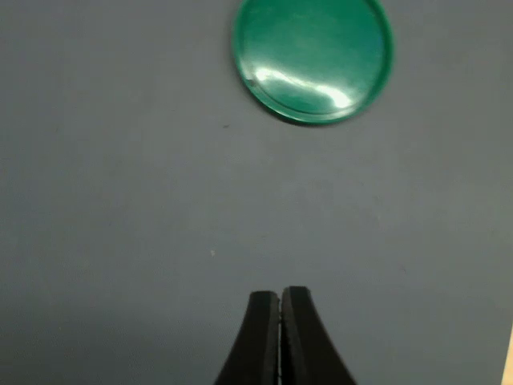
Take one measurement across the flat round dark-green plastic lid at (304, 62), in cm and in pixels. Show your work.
Actual size ≈ 8.6 cm
Opposite edges: (236, 62), (391, 62)
Apparent size = 391 − 236 = 155 px
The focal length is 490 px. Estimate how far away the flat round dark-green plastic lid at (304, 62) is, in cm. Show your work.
Depth = focal length × actual size ÷ apparent size = 490 × 8.6 ÷ 155 = 27.2 cm
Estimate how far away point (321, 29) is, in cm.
27.1
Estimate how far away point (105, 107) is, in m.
0.26
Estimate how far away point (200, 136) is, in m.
0.26
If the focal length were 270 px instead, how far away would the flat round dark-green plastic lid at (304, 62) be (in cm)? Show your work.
Depth = focal length × actual size ÷ apparent size = 270 × 8.6 ÷ 155 = 15.0 cm
